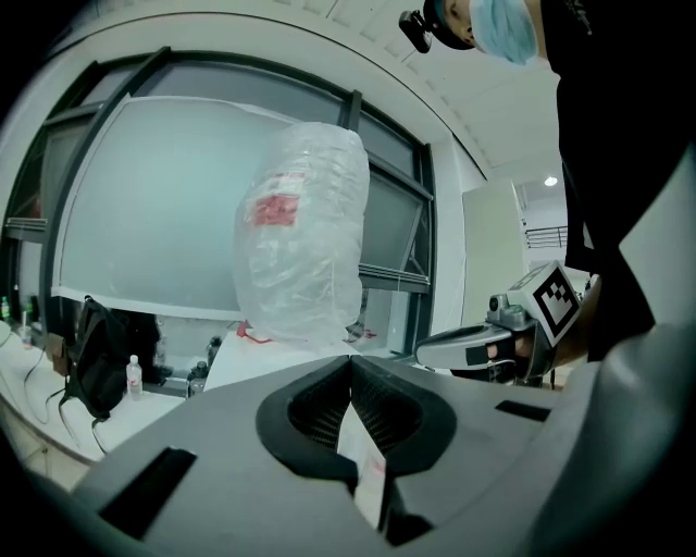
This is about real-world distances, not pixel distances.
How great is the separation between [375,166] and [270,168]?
1088 millimetres

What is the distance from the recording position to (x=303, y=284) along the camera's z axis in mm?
241

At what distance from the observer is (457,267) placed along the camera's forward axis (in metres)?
1.239

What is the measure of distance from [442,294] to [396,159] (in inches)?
55.52

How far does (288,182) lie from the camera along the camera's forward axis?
0.881 ft

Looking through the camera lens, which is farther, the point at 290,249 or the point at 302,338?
the point at 302,338

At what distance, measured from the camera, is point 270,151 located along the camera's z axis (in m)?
0.281

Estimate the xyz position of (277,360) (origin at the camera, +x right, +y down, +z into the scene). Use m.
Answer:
(-0.131, 0.157, 0.276)

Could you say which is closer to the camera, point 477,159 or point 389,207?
point 389,207

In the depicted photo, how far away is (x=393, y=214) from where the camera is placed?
4.570 feet

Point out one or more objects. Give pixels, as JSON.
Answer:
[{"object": "thin white slip", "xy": [364, 469]}]

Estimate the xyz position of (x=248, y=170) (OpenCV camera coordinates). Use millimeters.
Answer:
(-559, -602, 752)

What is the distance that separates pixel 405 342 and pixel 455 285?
29.53 inches

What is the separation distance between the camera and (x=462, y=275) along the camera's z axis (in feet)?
3.908

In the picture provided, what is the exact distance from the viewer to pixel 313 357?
1.007ft

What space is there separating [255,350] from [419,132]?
2274 millimetres

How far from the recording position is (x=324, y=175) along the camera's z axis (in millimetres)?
281

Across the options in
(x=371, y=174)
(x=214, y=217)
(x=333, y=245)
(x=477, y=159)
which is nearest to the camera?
(x=333, y=245)
